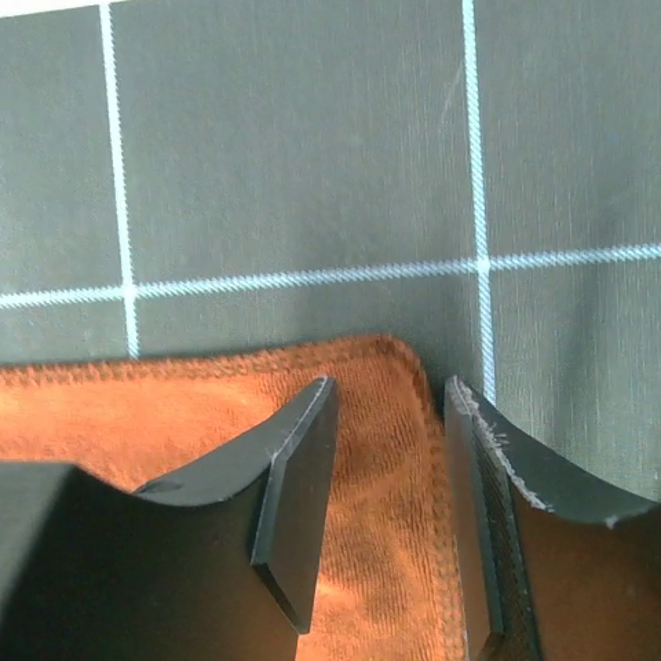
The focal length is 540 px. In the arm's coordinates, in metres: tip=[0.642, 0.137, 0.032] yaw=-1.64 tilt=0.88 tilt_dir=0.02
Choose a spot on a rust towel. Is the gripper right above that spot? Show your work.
Rust towel: pixel (131, 420)
Going straight down, the gripper lands at: (389, 393)
Offset right in the picture ~ -0.077 m
Offset up in the picture ~ -0.010 m
Picture right, in the arm's axes = (cos(yaw), sin(yaw)) = (cos(-1.64), sin(-1.64)) = (-0.069, -0.998)
Picture up, in the arm's axes = (-sin(yaw), cos(yaw)) = (0.998, -0.069)
Move = offset right * picture right + offset up * picture up = -0.077 * (-0.069, -0.998) + (-0.010) * (0.998, -0.069) = (-0.005, 0.078) m
New position = tip + move = (0.642, 0.137) + (-0.005, 0.078) = (0.637, 0.215) m
Distance to move = sqrt((-0.005)**2 + 0.078**2) = 0.078 m
Lined up (within 0.02 m)? 0.078 >= 0.02, so no
